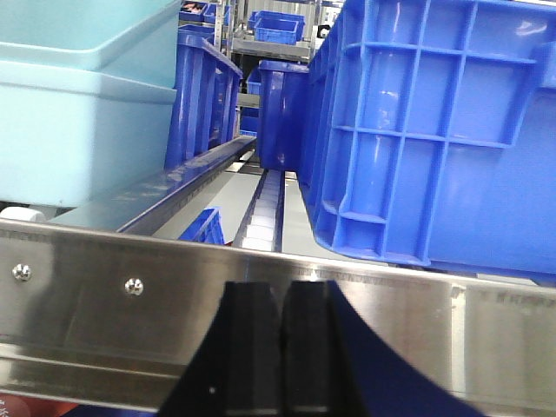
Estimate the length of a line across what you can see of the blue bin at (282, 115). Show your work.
Real size ≈ 17.1 cm
Endpoints: (282, 169), (283, 62)
Size in the image = sqrt((283 - 282)^2 + (169 - 62)^2) = 107 px
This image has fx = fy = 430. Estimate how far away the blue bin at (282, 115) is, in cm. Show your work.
Distance = focal length * real size / size in the image = 430 * 17.1 / 107 = 68.7 cm
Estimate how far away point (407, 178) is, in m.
0.28
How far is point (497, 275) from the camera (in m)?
0.30
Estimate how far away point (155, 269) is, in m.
0.22
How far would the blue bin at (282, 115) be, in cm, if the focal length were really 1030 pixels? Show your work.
Distance = focal length * real size / size in the image = 1030 * 17.1 / 107 = 164.6 cm
